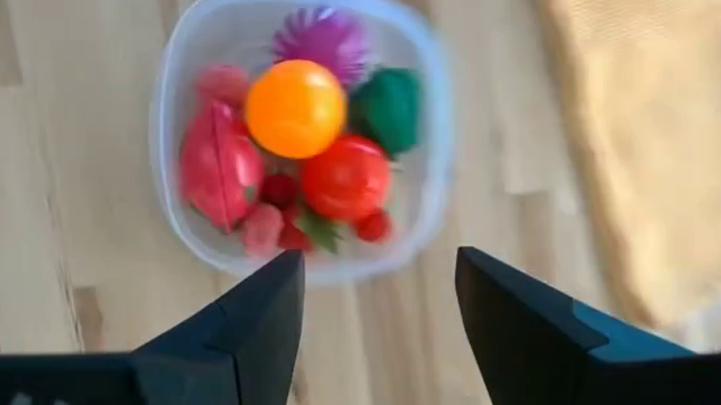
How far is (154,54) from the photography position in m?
0.266

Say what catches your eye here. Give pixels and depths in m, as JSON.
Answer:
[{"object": "tupperware", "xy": [168, 113], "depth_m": 0.269}]

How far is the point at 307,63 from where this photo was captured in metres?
0.239

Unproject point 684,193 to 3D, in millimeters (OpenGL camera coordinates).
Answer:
(281, 8, -382)

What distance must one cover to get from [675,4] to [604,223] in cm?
19.5

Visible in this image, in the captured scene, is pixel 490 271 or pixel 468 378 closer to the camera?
pixel 490 271

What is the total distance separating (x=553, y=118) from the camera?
348mm

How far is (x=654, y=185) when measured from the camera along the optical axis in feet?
1.219

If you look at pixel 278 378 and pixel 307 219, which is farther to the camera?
pixel 307 219

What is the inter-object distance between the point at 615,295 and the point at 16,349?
1.443 feet

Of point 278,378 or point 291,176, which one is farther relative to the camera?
point 291,176

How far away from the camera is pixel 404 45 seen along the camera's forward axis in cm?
31.1

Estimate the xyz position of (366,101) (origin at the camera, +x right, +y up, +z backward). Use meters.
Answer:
(0.003, 0.063, -0.266)

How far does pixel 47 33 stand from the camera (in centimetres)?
24.9

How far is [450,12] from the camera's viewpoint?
12.61 inches

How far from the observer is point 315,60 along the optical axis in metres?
0.255

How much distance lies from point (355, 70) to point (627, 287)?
0.293m

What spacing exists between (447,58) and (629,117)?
0.553 ft
